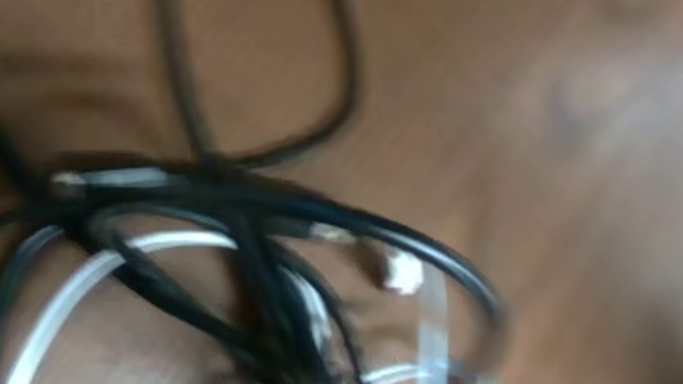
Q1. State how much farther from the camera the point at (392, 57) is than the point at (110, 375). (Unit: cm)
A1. The depth gap between the point at (110, 375) and the farther point at (392, 57) is 6.7 centimetres.

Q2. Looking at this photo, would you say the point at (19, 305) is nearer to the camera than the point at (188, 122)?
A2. Yes.

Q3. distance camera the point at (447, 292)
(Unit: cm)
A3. The point at (447, 292) lies at roughly 23.4 centimetres from the camera.

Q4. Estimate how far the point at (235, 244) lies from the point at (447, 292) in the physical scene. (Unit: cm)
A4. A straight line from the point at (447, 292) to the point at (235, 244) would be 8.8 centimetres long.

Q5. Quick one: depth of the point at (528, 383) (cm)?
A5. The z-distance from the camera to the point at (528, 383) is 25.2 centimetres.

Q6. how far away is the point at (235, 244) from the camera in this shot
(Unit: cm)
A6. In camera coordinates, the point at (235, 244) has a depth of 18.9 centimetres.

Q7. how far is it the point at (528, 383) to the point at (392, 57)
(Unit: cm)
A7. Straight-line distance, the point at (528, 383) to the point at (392, 57): 14.2 centimetres.

